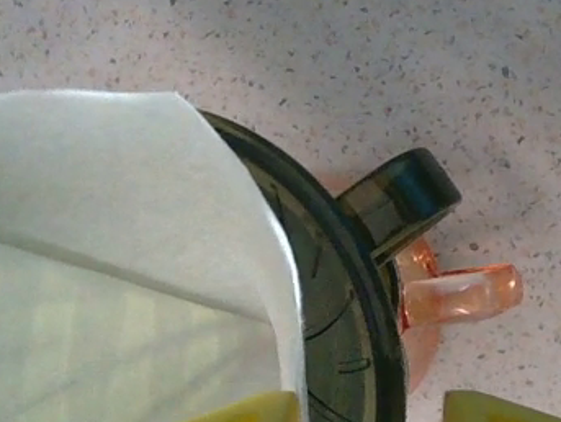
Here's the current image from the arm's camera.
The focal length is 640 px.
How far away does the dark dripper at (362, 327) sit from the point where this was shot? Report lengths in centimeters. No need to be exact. 11 cm.
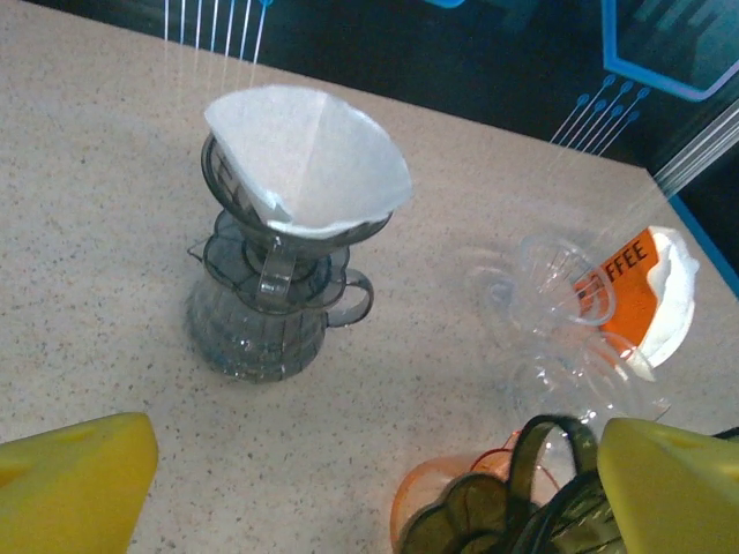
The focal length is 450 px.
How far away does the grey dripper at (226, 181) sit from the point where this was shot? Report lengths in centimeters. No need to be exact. 21 cm.
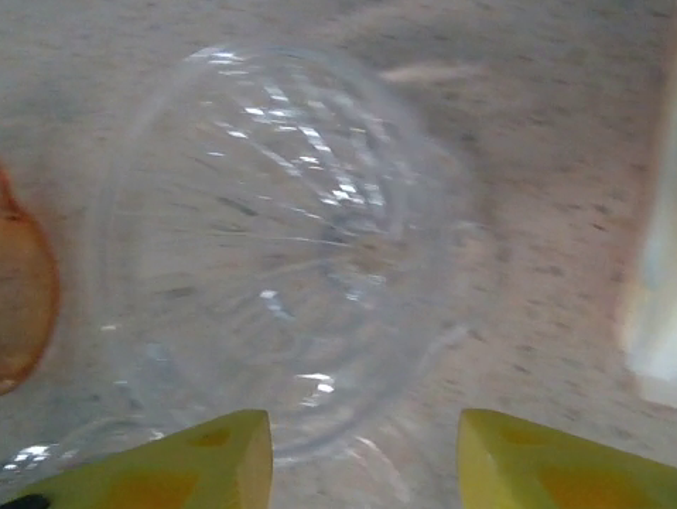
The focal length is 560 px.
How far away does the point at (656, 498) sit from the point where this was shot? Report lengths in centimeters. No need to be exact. 6 cm.
